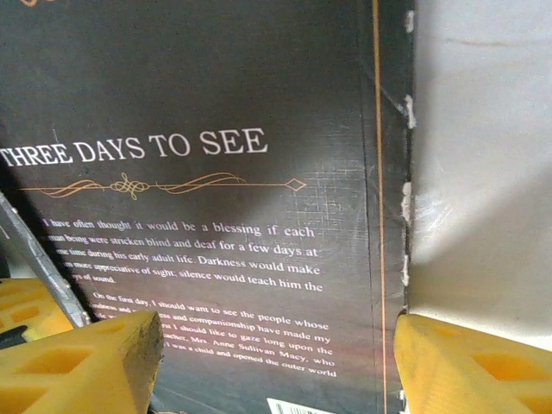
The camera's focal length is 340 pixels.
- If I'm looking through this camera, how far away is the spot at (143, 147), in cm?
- 9.0 cm
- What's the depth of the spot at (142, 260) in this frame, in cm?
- 11.6 cm
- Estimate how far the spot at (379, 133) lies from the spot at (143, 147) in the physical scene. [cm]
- 6.0 cm
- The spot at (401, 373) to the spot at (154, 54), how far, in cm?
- 10.1 cm
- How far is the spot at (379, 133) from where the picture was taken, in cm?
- 6.8 cm
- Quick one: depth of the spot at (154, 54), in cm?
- 7.5 cm
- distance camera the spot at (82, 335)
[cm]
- 7.5 cm
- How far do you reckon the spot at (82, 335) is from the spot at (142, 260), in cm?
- 4.2 cm
